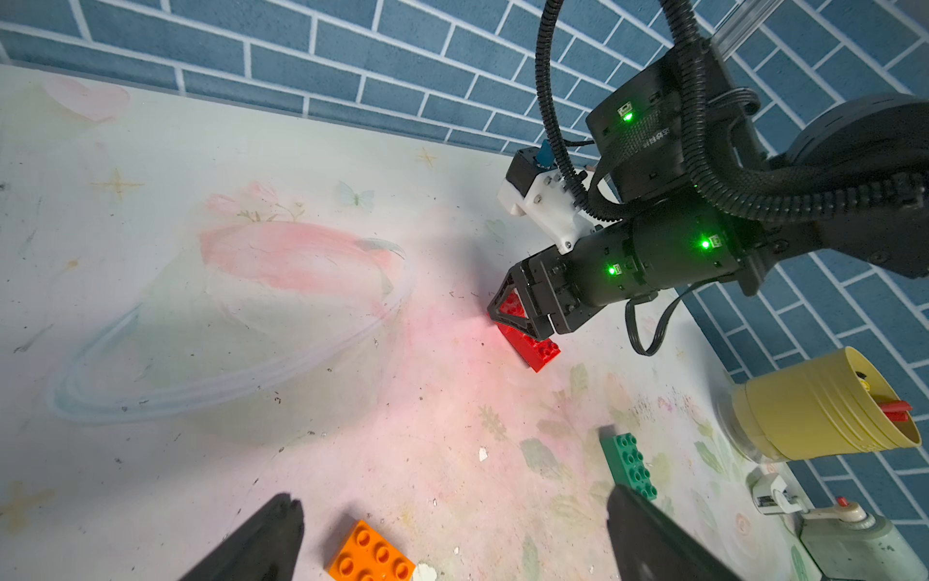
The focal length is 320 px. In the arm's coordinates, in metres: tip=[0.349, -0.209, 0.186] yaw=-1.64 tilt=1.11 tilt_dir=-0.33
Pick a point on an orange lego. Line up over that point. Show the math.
Orange lego: pixel (372, 555)
Going straight down, the gripper lands at: (340, 521)
Error right in the picture ≈ 0.019 m
Error up in the picture ≈ -0.019 m
Picture right, in the arm's axes = (cos(yaw), sin(yaw)) = (cos(-1.64), sin(-1.64)) = (-0.069, -0.998)
Picture up, in the arm's axes = (-sin(yaw), cos(yaw)) = (0.998, -0.069)
Move = error right × picture right + error up × picture up = 0.019 × (-0.069, -0.998) + (-0.019) × (0.998, -0.069) = (-0.020, -0.018) m
Goal = tip + move = (0.349, -0.209) + (-0.020, -0.018) = (0.329, -0.227) m
Length of the move = √((-0.020)² + (-0.018)²) = 0.027 m
Already lined up (within 0.02 m)? 0.027 ≥ 0.02, so no
